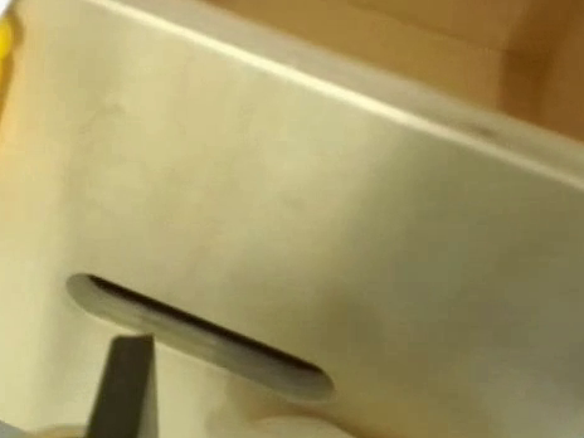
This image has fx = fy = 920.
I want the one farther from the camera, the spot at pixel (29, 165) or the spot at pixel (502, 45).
The more distant is the spot at pixel (502, 45).
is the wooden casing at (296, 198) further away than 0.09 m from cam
Yes
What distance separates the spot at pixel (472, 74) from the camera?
The camera is 0.230 m from the spot at pixel (472, 74).
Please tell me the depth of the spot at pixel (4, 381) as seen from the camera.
0.228 m or so.
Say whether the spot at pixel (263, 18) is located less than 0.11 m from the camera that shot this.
No
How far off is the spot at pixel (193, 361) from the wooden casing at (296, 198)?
Close to 0.057 m.
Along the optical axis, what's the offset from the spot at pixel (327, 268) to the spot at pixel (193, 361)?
Depth difference is 0.032 m.
